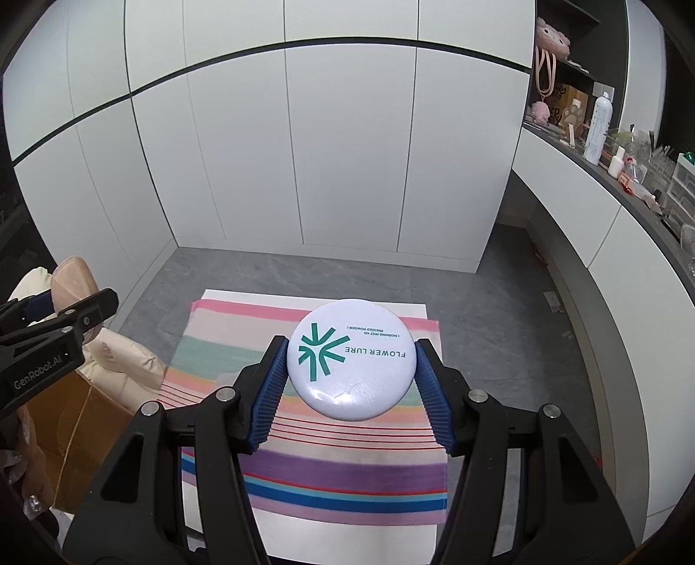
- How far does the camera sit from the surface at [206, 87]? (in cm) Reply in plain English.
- Relative to the camera, the surface at [206, 87] sits at a depth of 80.8 centimeters.
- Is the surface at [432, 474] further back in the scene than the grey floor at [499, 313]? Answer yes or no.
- no
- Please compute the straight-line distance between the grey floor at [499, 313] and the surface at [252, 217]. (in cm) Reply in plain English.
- A string stretched from the grey floor at [499, 313] to the surface at [252, 217] would measure 130.4 centimeters.
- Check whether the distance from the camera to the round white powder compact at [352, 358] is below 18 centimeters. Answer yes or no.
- yes
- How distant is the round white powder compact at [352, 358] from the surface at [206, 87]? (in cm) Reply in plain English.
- The vector from the surface at [206, 87] to the round white powder compact at [352, 358] has a length of 124.3 centimeters.
